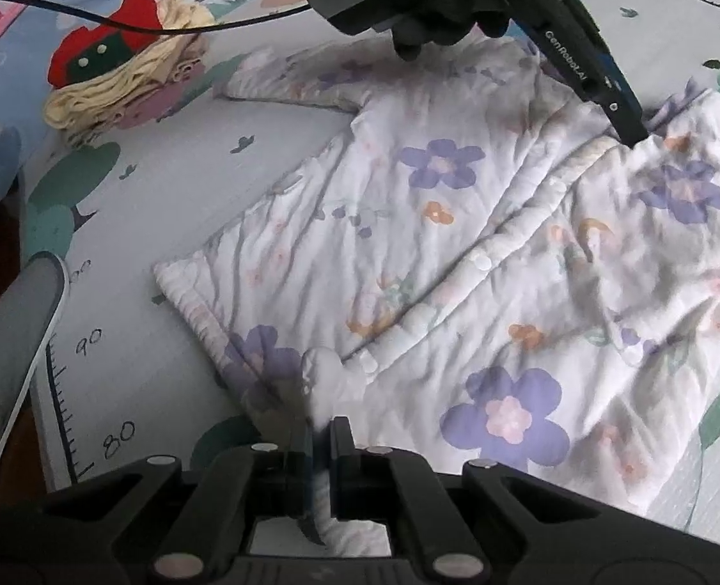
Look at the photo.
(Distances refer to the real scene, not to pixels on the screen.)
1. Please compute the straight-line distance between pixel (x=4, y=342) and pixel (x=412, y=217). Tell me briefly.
It's about 347 millimeters.
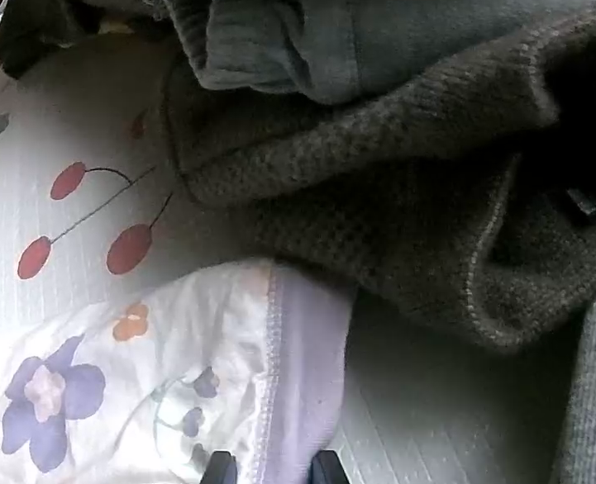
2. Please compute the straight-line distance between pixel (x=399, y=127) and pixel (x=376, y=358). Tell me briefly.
It's about 76 millimeters.
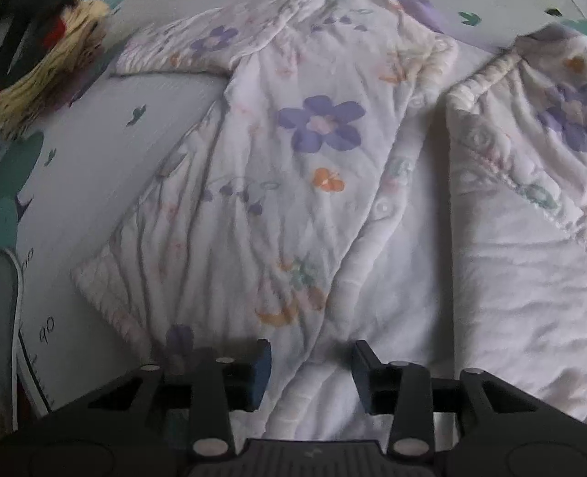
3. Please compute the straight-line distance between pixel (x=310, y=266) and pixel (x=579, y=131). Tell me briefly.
It's about 184 millimeters.
